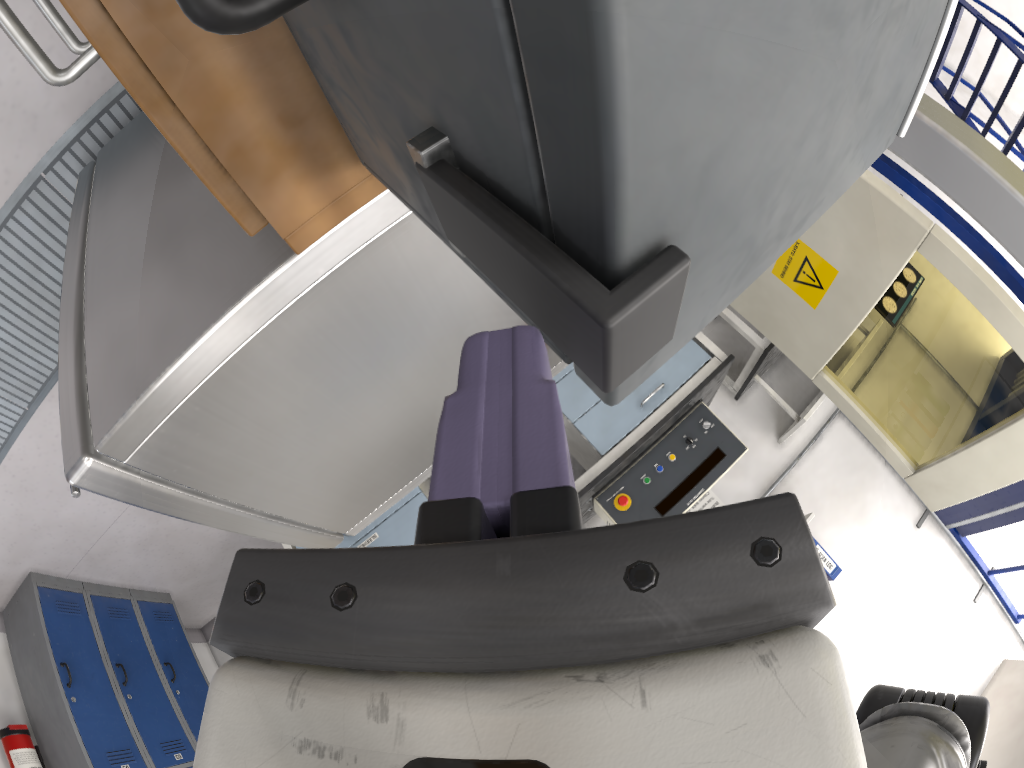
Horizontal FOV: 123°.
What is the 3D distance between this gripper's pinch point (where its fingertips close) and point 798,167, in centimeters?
12.3

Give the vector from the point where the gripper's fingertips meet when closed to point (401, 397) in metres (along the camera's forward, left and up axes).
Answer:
(0.467, 0.142, -0.017)

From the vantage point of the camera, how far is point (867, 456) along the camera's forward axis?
219.4 centimetres

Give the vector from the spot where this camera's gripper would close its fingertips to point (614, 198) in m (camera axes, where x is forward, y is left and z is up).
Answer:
(-0.047, -0.019, 0.035)

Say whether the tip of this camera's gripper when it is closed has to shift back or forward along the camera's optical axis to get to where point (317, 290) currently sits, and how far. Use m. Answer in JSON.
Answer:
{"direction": "forward", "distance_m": 0.261}

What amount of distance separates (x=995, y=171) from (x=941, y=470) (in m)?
1.422

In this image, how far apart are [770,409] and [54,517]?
3.424 metres

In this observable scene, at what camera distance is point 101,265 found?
0.438 metres

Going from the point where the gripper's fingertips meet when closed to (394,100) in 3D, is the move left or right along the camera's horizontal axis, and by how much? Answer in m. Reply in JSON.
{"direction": "left", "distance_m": 0.041}

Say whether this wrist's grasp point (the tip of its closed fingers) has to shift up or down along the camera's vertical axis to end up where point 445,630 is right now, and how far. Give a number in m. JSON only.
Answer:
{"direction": "down", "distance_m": 0.033}

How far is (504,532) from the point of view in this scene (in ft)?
0.284

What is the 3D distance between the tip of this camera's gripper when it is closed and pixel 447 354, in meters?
0.474

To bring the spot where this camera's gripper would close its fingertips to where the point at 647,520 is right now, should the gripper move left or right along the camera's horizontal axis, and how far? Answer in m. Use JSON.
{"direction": "right", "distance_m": 0.019}

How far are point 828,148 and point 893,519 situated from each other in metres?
2.892

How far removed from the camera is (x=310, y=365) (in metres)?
0.451

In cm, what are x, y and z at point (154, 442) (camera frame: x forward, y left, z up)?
(36.8, 34.3, -5.6)

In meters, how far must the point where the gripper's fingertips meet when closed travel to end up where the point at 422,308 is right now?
0.393

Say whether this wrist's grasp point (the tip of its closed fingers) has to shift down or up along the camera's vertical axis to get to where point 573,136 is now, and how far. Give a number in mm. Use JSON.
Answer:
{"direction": "up", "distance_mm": 45}

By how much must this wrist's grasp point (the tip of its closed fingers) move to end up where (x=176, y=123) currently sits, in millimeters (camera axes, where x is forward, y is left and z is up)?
(63, 189, 146)

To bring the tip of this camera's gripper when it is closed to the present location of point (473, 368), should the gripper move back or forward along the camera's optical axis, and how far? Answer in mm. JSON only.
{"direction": "back", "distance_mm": 23}
